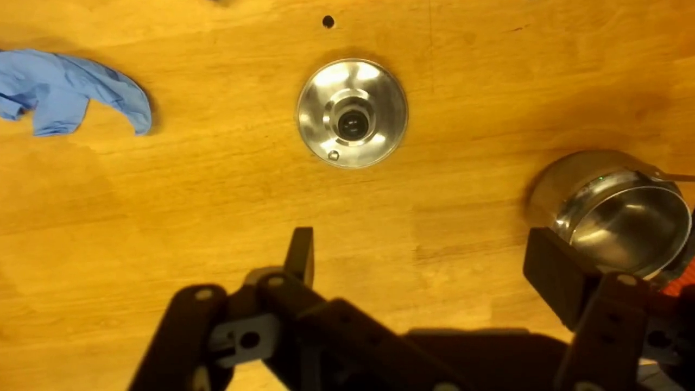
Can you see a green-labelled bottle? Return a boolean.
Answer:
false
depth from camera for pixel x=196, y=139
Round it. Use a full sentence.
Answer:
From the viewpoint of this photo, pixel x=196, y=139 is 0.36 metres away.
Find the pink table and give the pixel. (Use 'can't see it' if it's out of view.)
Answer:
can't see it
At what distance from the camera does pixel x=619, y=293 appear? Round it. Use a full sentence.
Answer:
The depth of pixel x=619, y=293 is 0.11 metres.
